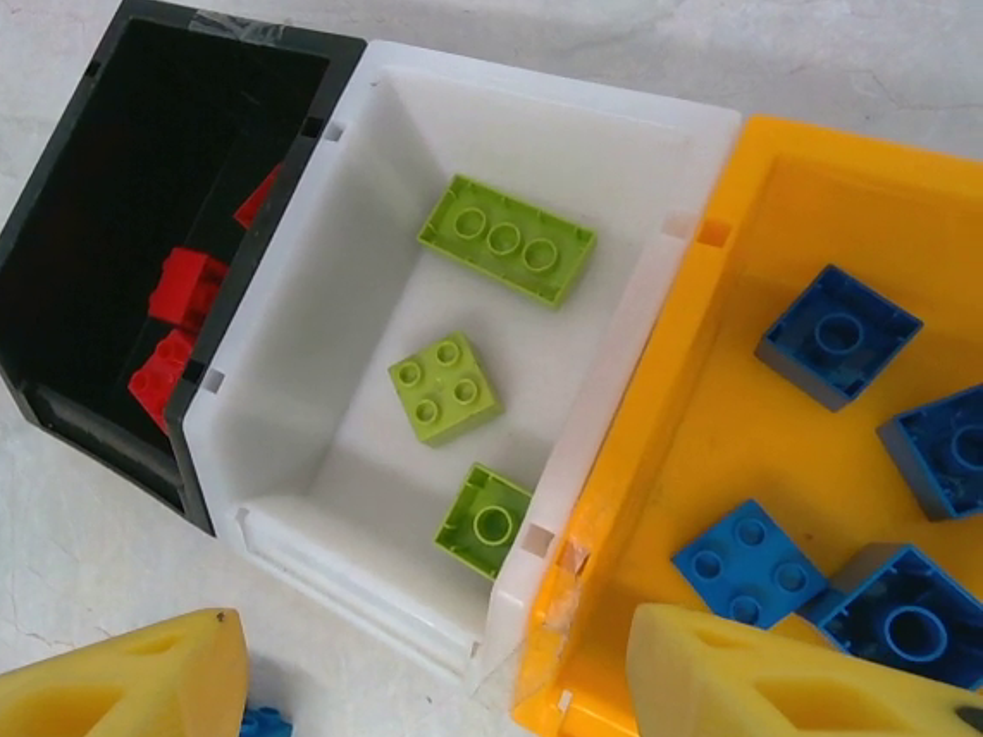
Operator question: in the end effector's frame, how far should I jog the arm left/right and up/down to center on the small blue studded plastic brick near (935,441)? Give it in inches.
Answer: It's 5.8 in to the right and 1.1 in down in the gripper's frame.
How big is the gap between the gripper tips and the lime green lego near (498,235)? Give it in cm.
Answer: Something like 19.7 cm.
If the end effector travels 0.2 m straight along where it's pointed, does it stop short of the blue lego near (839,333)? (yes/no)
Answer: No
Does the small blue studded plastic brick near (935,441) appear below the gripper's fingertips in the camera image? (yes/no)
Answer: No.
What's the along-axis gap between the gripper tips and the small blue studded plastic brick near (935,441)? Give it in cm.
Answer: Still 10.1 cm.
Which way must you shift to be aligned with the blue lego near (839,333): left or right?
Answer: Right, no doubt.
